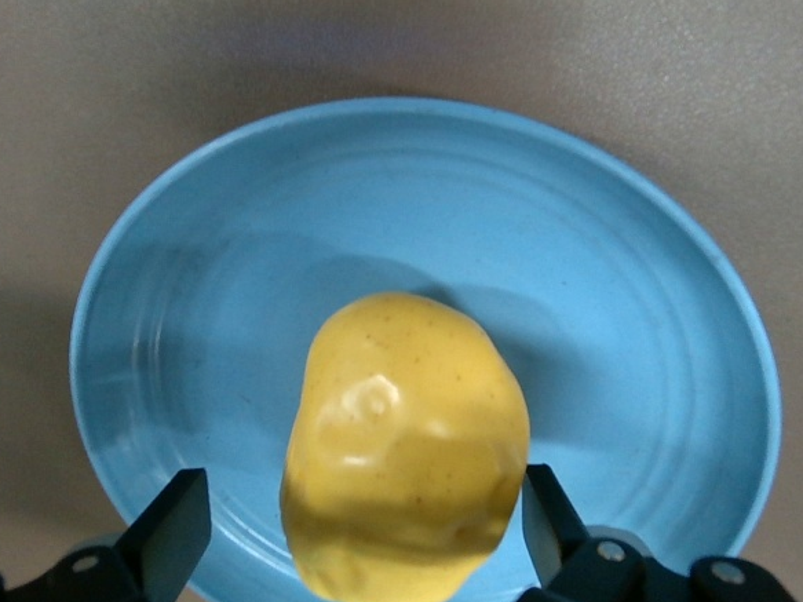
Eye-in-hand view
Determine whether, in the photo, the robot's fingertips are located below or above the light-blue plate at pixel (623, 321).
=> below
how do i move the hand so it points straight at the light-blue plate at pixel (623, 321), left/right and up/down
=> right by 7.0 centimetres, then up by 5.1 centimetres
